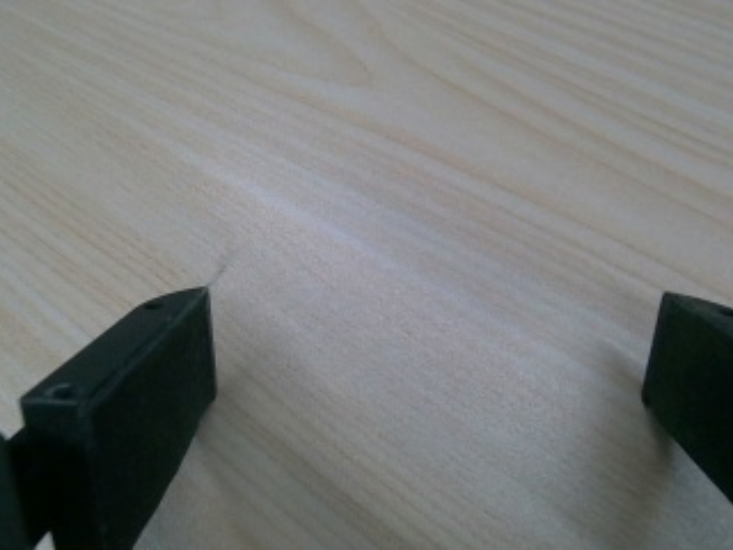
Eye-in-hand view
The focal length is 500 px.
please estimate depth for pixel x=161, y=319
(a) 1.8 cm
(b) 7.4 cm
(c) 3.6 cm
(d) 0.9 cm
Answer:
(b) 7.4 cm
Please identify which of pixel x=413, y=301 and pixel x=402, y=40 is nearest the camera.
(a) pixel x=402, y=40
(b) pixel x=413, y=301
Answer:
(b) pixel x=413, y=301
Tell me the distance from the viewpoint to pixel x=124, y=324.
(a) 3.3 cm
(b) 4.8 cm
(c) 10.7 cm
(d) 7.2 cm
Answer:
(d) 7.2 cm
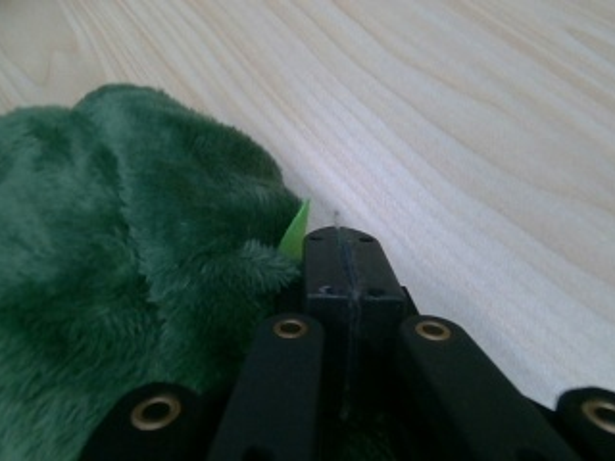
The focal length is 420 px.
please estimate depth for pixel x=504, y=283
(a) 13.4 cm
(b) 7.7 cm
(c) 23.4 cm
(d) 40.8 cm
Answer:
(a) 13.4 cm
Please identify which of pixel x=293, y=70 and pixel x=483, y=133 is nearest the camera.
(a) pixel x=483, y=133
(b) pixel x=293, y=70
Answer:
(a) pixel x=483, y=133
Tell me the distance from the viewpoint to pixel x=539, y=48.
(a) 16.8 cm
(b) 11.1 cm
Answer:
(a) 16.8 cm
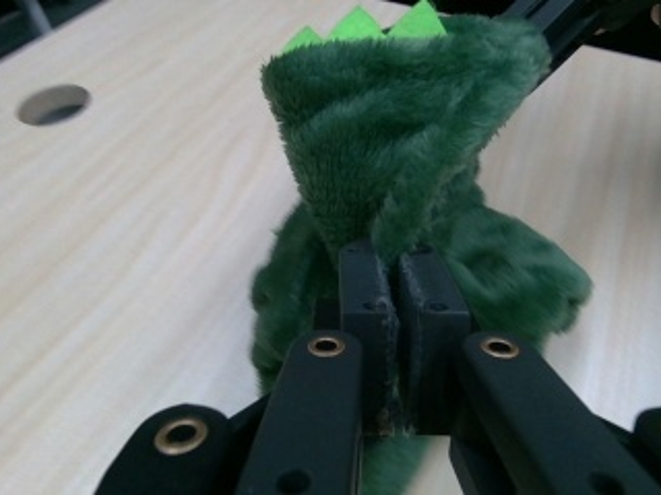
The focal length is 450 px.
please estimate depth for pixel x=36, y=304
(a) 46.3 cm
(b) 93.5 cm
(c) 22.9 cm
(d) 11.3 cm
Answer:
(c) 22.9 cm
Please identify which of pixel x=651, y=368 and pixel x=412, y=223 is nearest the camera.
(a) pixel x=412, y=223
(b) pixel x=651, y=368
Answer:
(a) pixel x=412, y=223
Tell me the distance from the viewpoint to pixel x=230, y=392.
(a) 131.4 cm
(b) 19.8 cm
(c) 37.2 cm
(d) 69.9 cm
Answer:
(b) 19.8 cm
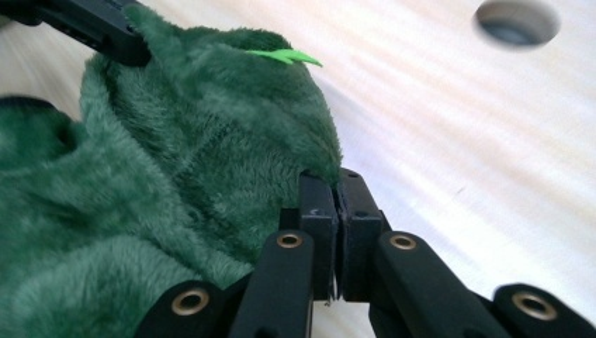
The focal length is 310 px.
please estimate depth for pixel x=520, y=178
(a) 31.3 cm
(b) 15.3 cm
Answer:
(b) 15.3 cm
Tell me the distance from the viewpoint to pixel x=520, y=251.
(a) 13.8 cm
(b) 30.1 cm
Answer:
(a) 13.8 cm
